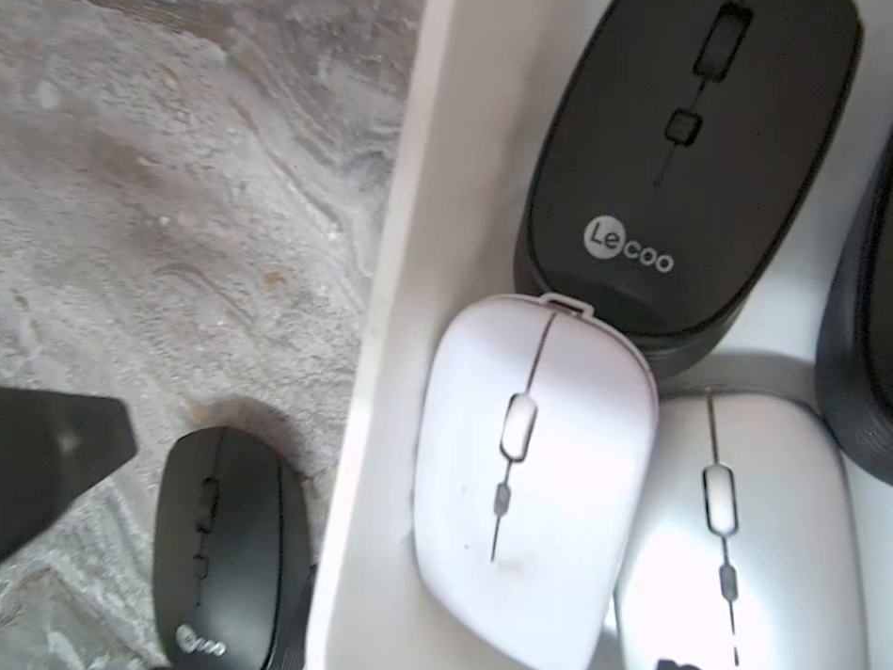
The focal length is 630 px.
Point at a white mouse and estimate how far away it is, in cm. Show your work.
Position in the image: (528, 485)
Opposite edges: (415, 454), (635, 509)
Size in the image = √((635 - 415)² + (509 - 454)²) = 227 px
Actual size ≈ 5.4 cm
Depth = focal length · actual size / size in the image = 630 · 5.4 / 227 = 15.0 cm
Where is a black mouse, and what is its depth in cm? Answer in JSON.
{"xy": [230, 563], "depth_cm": 21.5}
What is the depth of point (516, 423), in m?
0.15
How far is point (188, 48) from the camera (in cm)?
22.2
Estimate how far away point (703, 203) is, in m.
0.14
